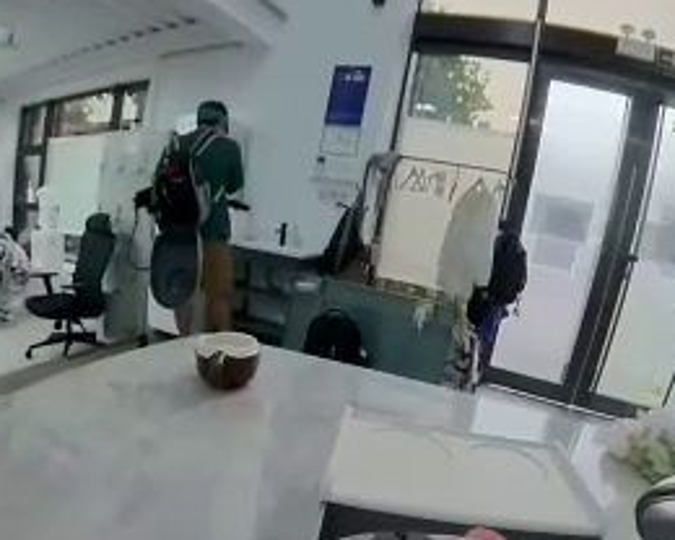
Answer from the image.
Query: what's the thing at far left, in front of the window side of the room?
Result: It's a dark office chair with armrests and a wheeled base.
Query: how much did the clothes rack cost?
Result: Can't tell that from a photo.
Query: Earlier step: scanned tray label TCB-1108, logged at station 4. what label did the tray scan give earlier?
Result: TCB-1108
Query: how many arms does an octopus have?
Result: Eight
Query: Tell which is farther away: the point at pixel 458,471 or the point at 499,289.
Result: The point at 499,289.
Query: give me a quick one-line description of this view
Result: A bright room seen over a pale tabletop, with a person wearing a backpack standing at a counter near the back wall and glass doors on the right.
